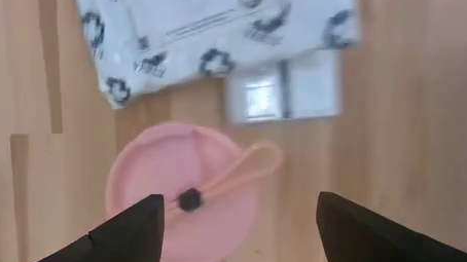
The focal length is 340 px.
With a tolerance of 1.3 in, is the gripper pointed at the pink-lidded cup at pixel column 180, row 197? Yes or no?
no
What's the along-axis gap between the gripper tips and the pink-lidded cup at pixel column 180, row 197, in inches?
2.7
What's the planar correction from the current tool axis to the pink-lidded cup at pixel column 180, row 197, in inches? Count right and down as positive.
-1.1, 1.4
